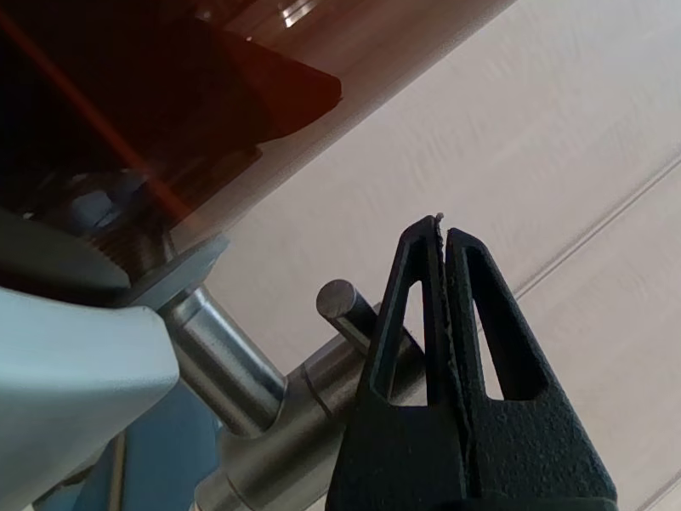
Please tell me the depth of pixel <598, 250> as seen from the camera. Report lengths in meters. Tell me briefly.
Looks like 0.91 m.
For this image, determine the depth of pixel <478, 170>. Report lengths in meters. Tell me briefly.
About 0.90 m from the camera.
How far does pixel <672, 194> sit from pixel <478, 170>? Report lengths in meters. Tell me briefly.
About 0.35 m, straight-line.
